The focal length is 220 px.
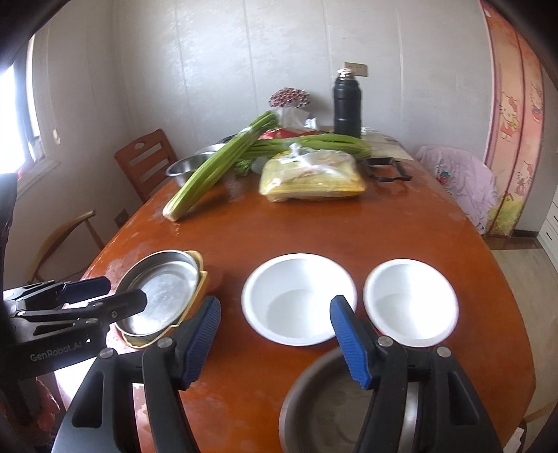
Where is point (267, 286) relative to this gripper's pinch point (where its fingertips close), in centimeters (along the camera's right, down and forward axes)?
(-1.2, 1.2, 10.7)

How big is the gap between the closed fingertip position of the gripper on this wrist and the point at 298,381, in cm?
7.8

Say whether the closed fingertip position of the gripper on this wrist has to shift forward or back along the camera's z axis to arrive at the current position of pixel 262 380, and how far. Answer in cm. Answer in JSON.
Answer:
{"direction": "forward", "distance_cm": 5.6}

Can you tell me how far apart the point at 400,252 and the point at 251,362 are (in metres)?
0.265

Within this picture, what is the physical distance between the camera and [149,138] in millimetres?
988

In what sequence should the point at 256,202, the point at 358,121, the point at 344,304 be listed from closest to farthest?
the point at 344,304
the point at 256,202
the point at 358,121

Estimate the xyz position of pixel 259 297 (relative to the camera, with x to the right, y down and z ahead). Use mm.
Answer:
(-19, 58, 223)

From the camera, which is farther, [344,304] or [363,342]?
[344,304]

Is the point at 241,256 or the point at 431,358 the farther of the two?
the point at 241,256

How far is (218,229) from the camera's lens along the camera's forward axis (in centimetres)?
38.7

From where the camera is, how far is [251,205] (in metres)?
0.436

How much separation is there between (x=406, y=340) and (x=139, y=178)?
123.5 centimetres

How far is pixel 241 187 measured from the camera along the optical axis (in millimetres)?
506

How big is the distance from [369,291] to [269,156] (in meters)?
0.450

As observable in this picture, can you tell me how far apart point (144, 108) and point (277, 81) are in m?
0.846

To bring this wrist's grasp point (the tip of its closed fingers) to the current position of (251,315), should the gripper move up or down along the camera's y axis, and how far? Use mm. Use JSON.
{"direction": "down", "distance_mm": 29}

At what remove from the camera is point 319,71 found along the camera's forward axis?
798 mm

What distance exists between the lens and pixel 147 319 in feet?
0.720

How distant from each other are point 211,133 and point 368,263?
1.161 metres

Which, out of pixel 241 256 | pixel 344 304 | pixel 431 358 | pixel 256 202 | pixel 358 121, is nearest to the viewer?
pixel 431 358

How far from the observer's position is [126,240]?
0.400m

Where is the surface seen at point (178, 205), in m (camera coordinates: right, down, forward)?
(-0.203, -0.078, 0.404)

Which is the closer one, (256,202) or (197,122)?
(256,202)

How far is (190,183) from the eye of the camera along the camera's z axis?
411 mm

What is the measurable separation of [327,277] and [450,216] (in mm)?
360

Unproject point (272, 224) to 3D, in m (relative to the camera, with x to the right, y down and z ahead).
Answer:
(-0.009, -0.033, 0.381)

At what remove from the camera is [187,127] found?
1.064 meters
